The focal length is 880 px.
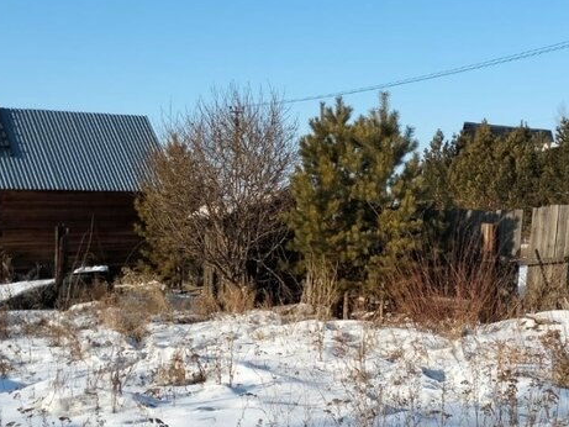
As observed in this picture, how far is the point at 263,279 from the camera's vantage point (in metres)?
16.4

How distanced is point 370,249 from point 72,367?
5.75 m

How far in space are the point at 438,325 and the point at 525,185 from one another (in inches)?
560

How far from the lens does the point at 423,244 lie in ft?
43.0

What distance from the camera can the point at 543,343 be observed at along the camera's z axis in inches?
298

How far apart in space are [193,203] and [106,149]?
9268mm

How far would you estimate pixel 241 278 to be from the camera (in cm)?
1605

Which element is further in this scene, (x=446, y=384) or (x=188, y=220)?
(x=188, y=220)

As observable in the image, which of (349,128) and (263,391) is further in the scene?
(349,128)

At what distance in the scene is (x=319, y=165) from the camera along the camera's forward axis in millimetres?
13448

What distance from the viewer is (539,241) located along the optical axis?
12.7 meters

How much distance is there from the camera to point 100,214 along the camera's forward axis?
76.3 ft

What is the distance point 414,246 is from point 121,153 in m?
14.3

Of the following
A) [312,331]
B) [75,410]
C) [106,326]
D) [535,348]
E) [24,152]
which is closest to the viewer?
[75,410]

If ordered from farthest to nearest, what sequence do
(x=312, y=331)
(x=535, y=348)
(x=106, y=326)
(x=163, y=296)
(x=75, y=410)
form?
(x=163, y=296), (x=106, y=326), (x=312, y=331), (x=535, y=348), (x=75, y=410)

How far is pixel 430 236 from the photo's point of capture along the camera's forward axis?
43.2ft

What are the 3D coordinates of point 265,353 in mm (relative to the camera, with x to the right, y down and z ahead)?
(-189, 1434, 8961)

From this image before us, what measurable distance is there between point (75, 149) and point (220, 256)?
9.94 m

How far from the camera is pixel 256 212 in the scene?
52.9 ft

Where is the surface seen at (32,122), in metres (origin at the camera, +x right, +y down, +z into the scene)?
(-7.06, -2.53, 25.04)

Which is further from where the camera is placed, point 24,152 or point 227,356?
point 24,152

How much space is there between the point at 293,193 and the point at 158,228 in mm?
4668

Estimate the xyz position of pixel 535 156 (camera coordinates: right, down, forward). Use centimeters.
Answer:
(681, -155, 2390)
